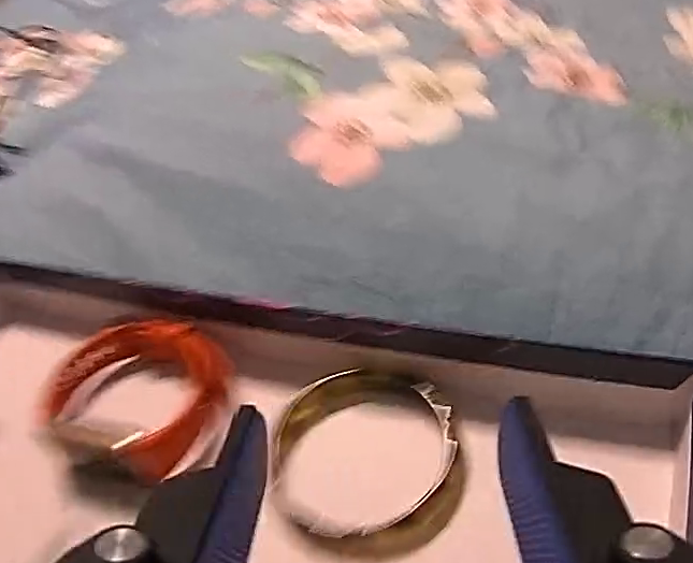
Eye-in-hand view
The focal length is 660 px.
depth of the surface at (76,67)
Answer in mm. 802
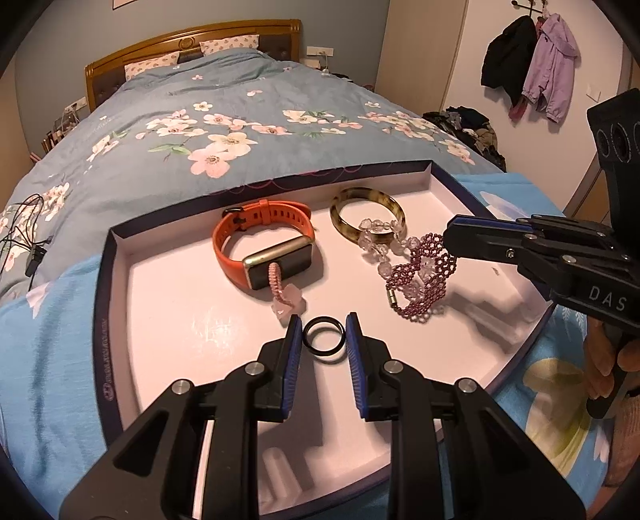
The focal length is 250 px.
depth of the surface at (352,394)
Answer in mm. 113
